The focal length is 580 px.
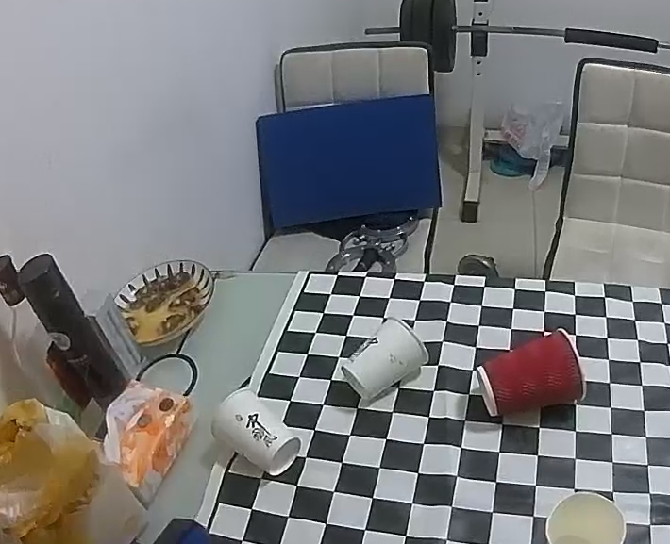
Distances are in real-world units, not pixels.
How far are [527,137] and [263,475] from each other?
2074 millimetres

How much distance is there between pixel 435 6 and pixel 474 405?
1.642 meters

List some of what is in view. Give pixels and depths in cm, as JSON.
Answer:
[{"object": "barbell rack", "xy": [609, 41], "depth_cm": 183.7}, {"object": "red ribbed cup", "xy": [530, 373], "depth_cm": 62.2}, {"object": "white paper cup", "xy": [585, 538], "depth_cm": 45.5}]

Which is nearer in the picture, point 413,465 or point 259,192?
point 413,465

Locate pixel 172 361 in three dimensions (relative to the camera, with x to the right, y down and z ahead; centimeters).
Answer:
(-24.5, 12.6, 83.4)

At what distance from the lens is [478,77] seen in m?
2.128

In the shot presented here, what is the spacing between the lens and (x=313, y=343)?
80.8 centimetres

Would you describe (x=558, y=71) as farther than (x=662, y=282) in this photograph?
Yes

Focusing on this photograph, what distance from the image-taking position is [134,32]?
35.58 inches

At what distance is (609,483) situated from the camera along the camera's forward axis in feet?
1.854

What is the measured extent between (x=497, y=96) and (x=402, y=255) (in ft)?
4.456

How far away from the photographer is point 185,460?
2.275 ft

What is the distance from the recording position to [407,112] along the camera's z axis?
142.0 cm

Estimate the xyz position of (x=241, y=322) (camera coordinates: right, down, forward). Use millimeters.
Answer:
(-143, 74, 870)

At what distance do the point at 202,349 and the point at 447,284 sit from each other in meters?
0.377

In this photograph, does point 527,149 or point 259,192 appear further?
point 527,149

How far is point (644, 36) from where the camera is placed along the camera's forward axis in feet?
6.676

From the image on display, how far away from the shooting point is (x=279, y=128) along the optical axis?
4.739ft
